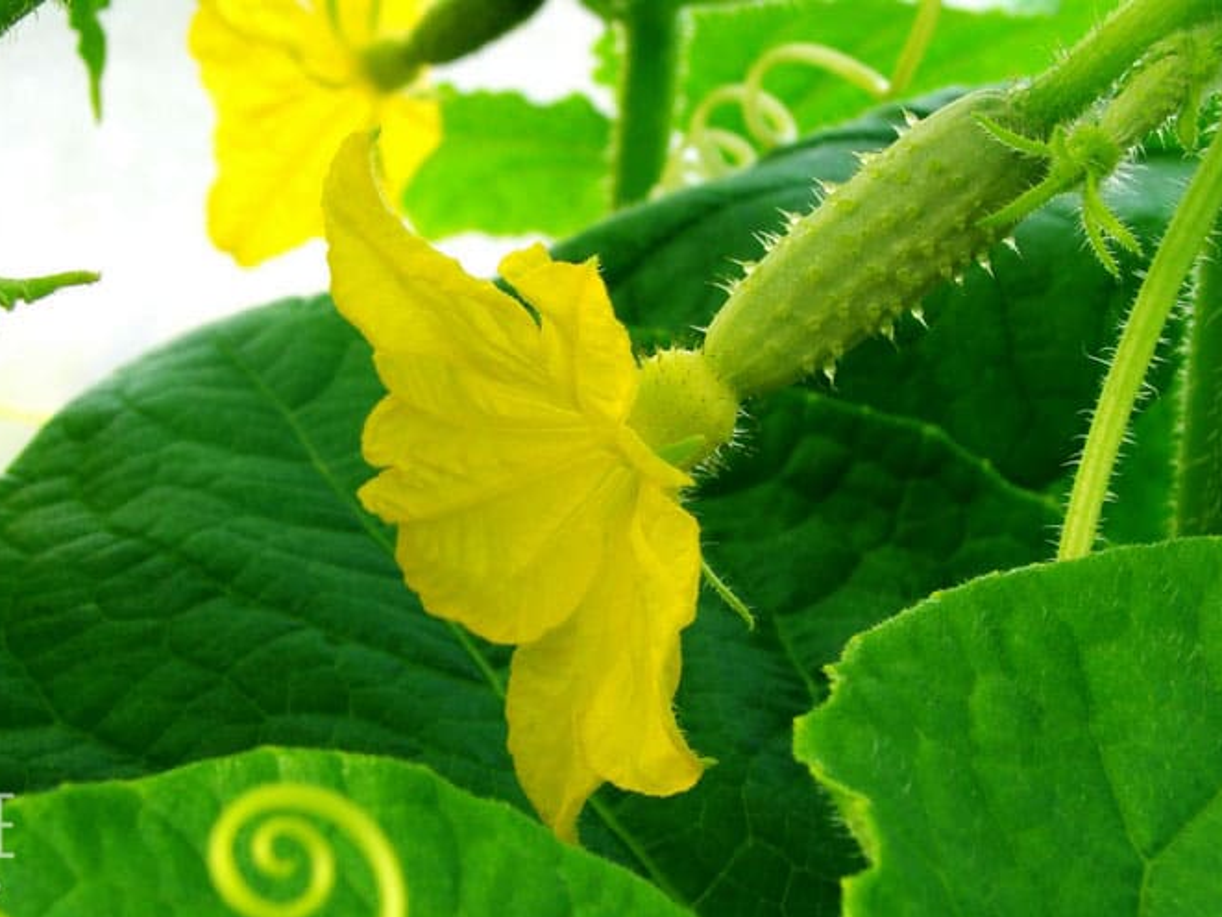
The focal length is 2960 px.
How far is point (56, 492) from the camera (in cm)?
20.7
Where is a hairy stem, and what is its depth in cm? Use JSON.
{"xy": [1173, 270], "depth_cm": 17.4}
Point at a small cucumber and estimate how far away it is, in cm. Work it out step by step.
Position in the image: (871, 246)
Endpoints: (720, 376), (1026, 124)
Size in the image = √((1026 − 720)² + (376 − 124)²) = 396 px
Physical size ≈ 2.3 cm
Depth = focal length × physical size ÷ size in the image = 2960 × 2.3 ÷ 396 = 17.2 cm
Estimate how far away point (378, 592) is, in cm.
20.3
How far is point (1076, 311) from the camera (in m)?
0.226
